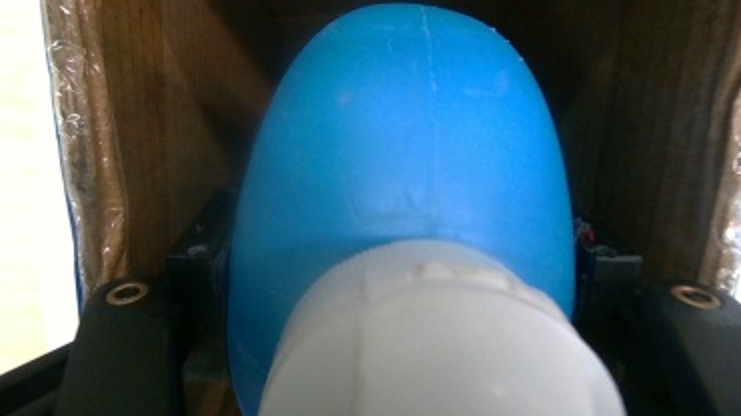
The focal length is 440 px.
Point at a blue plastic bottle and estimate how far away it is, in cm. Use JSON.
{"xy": [406, 151], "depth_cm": 7.2}
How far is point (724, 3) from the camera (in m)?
0.064
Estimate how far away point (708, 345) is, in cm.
5.9
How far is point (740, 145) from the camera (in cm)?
6.4
